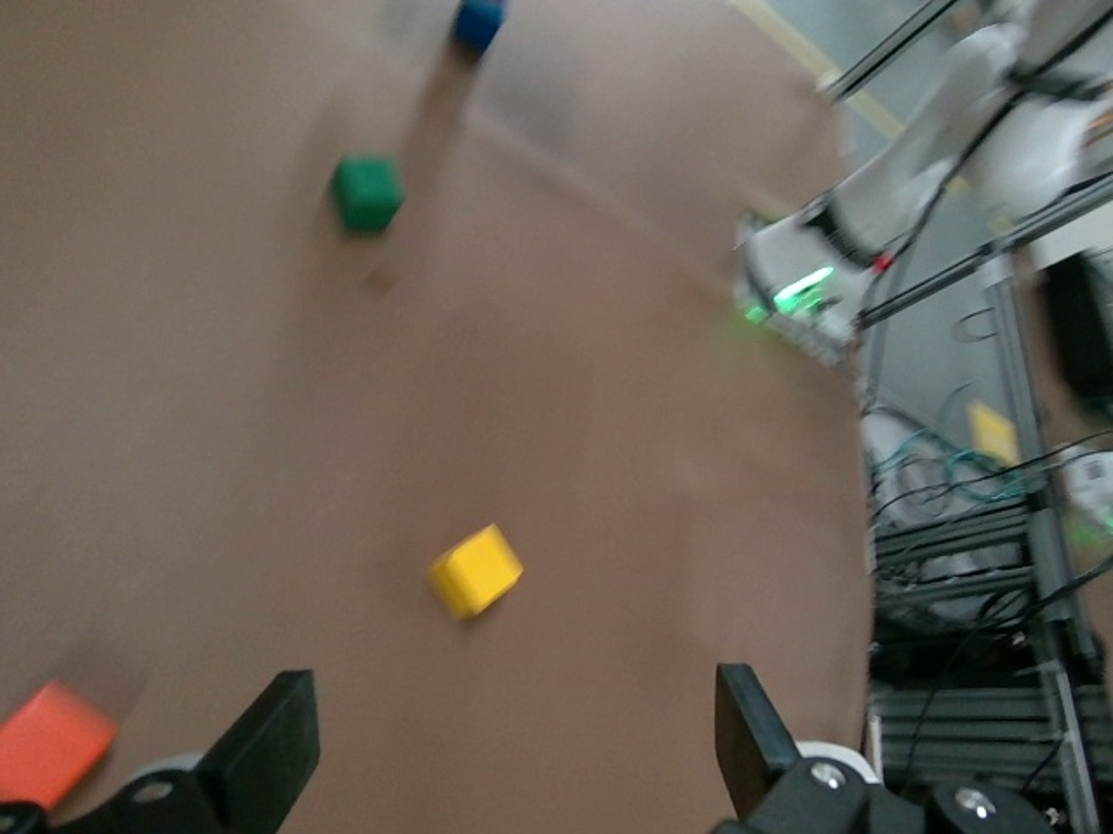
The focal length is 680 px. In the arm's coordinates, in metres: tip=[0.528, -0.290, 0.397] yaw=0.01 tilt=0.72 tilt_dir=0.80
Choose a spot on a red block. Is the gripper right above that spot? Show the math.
Red block: pixel (56, 737)
Where the gripper would land: (255, 703)
Error right in the picture ≈ -0.112 m
Error up in the picture ≈ -0.018 m
Picture right, in the arm's axes = (cos(yaw), sin(yaw)) = (cos(0.01), sin(0.01)) = (1.000, 0.010)
Picture up, in the arm's axes = (-sin(yaw), cos(yaw)) = (-0.010, 1.000)
Move = error right · picture right + error up · picture up = -0.112 · (1.000, 0.010) + (-0.018) · (-0.010, 1.000) = (-0.112, -0.019) m
New position = tip + move = (0.528, -0.290) + (-0.112, -0.019) = (0.416, -0.309) m
Length of the move = √((-0.112)² + (-0.019)²) = 0.114 m
Lined up (within 0.02 m)? 0.114 ≥ 0.02, so no
